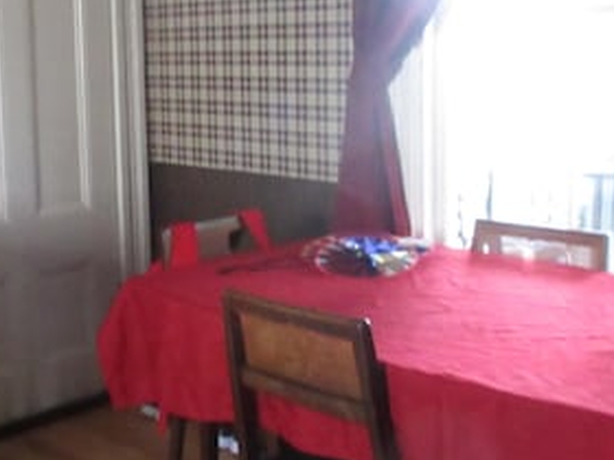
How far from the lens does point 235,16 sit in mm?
3482

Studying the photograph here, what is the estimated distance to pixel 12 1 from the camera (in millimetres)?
3387

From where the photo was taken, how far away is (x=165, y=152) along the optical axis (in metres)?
3.88

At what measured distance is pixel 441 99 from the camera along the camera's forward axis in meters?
3.07

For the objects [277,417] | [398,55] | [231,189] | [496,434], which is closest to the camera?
[496,434]

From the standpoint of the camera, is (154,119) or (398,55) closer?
(398,55)

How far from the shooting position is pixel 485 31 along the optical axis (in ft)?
10.2

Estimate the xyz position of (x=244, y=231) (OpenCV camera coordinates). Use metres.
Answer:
(-0.20, 0.00, 3.15)

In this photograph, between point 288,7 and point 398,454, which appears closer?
point 398,454

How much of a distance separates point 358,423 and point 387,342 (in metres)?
0.17

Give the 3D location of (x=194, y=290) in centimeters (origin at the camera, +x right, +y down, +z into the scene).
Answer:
(-28, 15, 246)

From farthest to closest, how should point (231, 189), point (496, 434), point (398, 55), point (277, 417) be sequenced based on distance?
point (231, 189) → point (398, 55) → point (277, 417) → point (496, 434)

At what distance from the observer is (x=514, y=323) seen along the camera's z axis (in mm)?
2175

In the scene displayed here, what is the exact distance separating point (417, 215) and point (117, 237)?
1263 millimetres

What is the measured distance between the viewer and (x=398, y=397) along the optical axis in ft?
6.34

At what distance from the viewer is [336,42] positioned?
321cm

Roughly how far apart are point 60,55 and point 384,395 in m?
2.16

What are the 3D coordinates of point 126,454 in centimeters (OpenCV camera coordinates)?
(-61, 76, 341)

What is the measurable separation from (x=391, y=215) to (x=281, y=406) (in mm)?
1077

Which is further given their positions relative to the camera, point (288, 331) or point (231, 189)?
point (231, 189)

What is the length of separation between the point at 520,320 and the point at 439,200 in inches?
39.2

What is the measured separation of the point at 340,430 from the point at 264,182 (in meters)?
1.57

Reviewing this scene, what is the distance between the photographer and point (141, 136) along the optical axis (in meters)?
3.88
